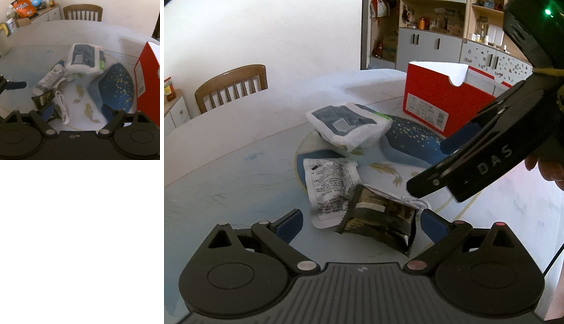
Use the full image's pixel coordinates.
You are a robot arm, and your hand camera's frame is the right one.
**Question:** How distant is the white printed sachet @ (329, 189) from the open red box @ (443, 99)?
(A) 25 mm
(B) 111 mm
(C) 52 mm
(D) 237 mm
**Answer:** D

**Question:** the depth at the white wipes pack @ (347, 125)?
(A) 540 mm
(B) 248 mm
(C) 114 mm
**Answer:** B

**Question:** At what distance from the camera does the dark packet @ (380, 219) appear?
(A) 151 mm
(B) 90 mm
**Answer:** A

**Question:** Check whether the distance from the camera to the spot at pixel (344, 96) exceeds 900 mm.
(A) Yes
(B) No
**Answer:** B

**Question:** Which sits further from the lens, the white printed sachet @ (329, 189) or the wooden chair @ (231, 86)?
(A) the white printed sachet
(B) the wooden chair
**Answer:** B

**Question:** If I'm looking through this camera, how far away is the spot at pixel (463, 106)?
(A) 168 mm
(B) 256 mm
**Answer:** B

